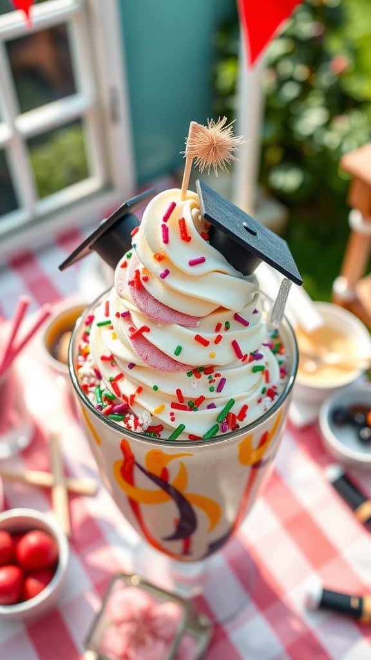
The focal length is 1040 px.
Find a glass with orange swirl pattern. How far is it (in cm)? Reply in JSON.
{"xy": [184, 470], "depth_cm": 41.2}
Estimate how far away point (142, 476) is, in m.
0.423
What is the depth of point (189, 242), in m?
0.408
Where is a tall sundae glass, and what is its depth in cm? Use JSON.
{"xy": [185, 374], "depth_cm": 41.5}
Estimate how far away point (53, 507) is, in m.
0.557
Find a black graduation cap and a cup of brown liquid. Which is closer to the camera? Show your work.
Black graduation cap: at (243, 236), depth ~ 38.5 cm
Cup of brown liquid: at (334, 345), depth ~ 61.3 cm
Comparison: 38.5 < 61.3
Closer: black graduation cap
